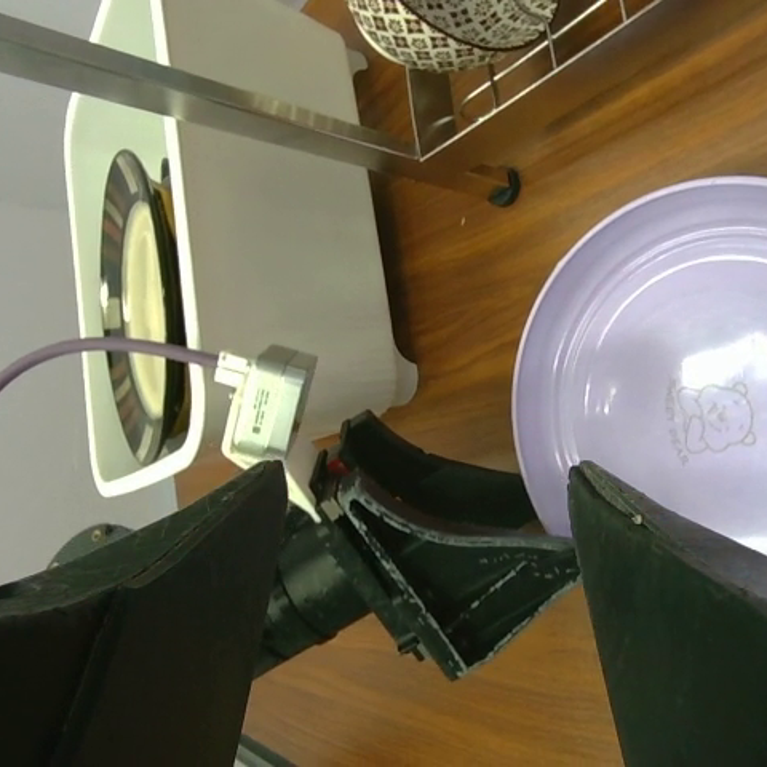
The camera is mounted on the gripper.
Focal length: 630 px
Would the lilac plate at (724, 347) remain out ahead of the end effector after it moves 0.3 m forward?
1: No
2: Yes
1: No
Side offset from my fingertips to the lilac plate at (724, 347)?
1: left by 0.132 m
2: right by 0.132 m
2: right by 0.132 m
